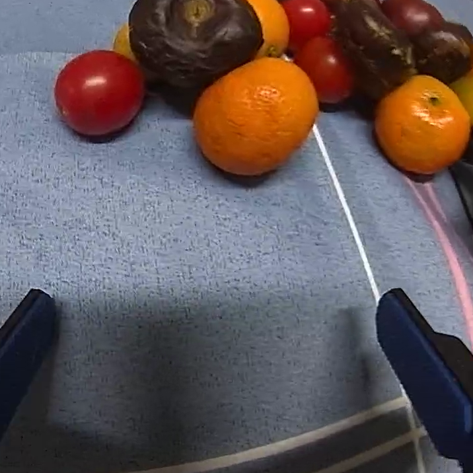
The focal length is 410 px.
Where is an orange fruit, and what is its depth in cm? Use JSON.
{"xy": [252, 119], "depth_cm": 12.2}
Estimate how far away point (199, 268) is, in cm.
12.9
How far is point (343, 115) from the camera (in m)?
0.177
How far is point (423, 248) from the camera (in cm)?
14.8
